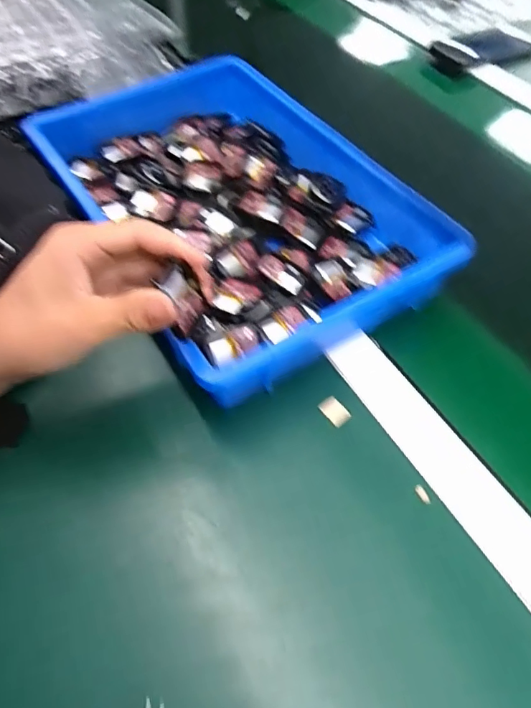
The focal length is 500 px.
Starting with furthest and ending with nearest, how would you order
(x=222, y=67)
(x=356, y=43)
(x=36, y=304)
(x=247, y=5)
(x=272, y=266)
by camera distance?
(x=356, y=43) > (x=247, y=5) > (x=222, y=67) > (x=272, y=266) > (x=36, y=304)

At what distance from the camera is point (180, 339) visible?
316 mm

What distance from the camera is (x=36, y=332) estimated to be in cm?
28.5

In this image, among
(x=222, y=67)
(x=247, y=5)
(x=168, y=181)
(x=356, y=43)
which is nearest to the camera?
(x=168, y=181)

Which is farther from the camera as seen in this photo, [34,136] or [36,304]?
[34,136]

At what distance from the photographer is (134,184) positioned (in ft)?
1.597

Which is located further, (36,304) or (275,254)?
(275,254)

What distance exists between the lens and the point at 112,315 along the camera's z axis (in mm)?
285

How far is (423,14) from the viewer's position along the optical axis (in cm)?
84.0

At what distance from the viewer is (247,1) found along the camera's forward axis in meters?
1.117

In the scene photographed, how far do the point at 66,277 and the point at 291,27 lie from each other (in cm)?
113.8

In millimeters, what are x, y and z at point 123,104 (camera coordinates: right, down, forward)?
(-148, -259, 524)

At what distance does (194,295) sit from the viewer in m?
0.320

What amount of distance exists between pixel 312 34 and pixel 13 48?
87.1 cm

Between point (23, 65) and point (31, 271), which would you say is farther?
point (23, 65)

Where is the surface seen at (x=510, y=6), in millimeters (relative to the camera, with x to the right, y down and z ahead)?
(399, -565, 822)

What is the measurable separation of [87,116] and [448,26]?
0.653m

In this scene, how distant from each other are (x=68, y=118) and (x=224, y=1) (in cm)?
86.5

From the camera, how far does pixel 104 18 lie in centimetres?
53.5

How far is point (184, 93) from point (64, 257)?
0.352m

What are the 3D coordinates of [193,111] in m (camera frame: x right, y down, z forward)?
(-0.081, -0.273, 0.570)

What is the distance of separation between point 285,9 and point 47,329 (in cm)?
112.5

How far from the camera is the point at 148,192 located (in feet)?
1.589
